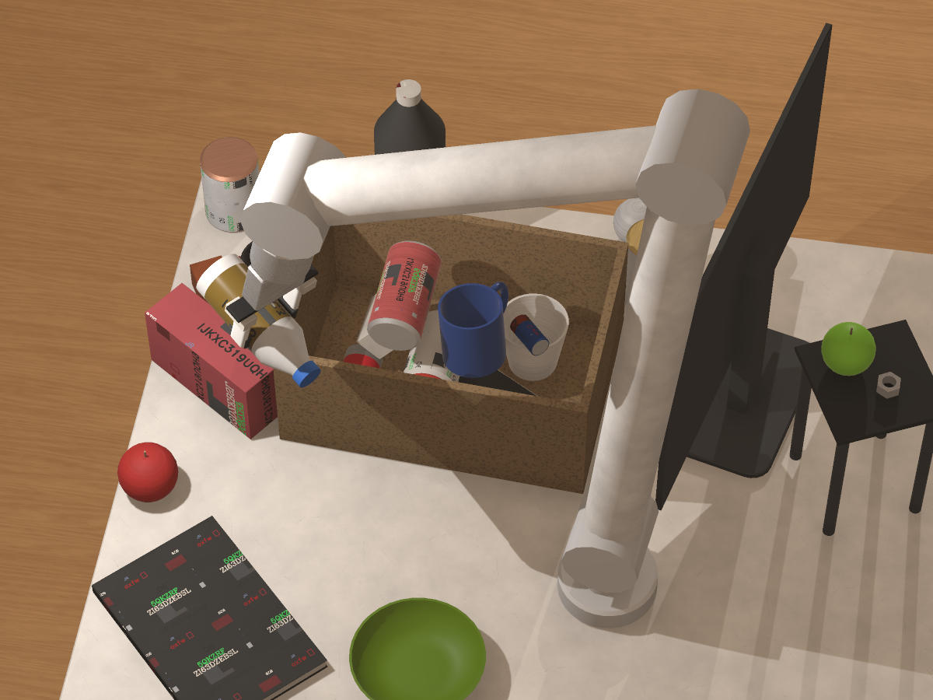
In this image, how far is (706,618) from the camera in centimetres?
365.3

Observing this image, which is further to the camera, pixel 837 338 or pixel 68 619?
pixel 68 619

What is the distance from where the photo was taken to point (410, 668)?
360.9cm

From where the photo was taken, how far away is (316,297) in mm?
3822

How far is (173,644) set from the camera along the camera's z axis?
3.616 metres

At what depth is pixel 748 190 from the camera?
3.499m

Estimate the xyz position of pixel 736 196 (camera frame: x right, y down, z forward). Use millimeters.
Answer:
(435, -247, 4990)

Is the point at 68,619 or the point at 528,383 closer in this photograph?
the point at 528,383

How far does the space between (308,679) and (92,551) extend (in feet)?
3.460

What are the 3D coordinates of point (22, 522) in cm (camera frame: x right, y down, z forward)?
(-66.2, 25.7, 462.0)

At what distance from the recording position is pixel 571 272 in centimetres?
382.4

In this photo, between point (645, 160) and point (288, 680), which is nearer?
point (645, 160)

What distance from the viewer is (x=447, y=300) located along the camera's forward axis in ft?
12.304

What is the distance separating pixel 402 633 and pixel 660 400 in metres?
0.514

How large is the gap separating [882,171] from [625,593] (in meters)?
1.577

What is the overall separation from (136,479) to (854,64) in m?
1.895

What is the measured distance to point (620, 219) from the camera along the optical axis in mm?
3950
